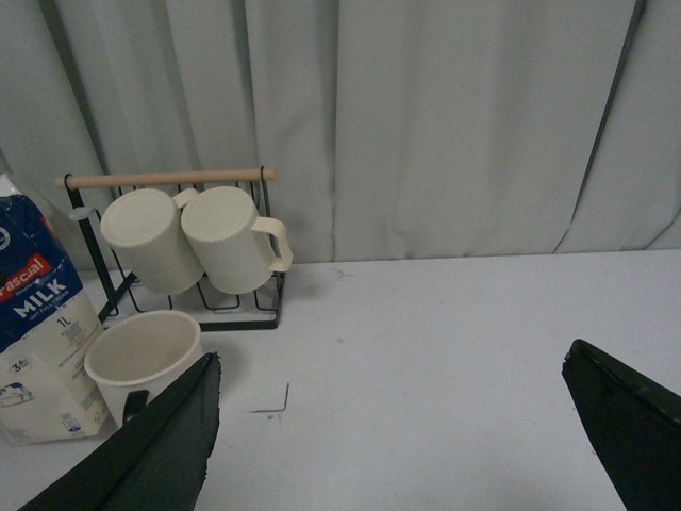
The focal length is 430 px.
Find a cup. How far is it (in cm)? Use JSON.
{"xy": [143, 345], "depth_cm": 40.5}
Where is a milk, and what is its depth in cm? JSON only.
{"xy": [38, 341], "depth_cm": 31.5}
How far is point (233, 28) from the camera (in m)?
0.435
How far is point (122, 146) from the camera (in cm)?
52.3
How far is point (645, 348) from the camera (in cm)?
47.0
